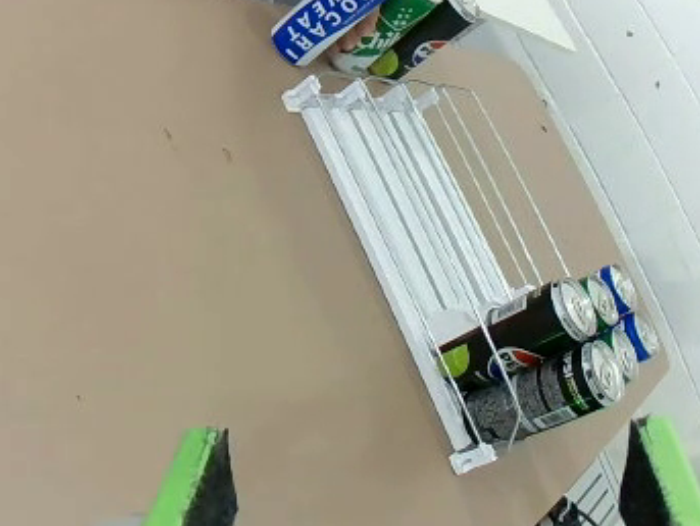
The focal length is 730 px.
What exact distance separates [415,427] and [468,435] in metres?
0.058

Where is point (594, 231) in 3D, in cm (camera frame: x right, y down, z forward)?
(39.6, -4.9, 114.6)

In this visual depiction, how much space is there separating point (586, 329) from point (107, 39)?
1.472 ft

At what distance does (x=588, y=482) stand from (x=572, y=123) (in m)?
1.322

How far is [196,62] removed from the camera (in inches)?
24.06

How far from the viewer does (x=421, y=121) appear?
850mm

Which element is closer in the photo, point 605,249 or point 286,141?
point 286,141

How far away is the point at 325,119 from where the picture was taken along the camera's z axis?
0.706 metres

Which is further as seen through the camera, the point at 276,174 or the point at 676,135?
the point at 676,135

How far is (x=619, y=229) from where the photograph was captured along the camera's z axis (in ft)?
6.807

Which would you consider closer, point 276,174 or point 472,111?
point 276,174

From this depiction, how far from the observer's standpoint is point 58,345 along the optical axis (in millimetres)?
408

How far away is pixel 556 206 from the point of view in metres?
1.061

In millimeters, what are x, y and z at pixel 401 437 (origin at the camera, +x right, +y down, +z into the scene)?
(42, 144, 593)

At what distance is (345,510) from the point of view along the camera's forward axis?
51.5 cm

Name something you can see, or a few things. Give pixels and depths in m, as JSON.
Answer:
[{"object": "rack", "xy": [411, 190], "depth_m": 0.764}]

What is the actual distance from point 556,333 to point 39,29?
0.461 metres

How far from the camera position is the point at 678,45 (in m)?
1.900
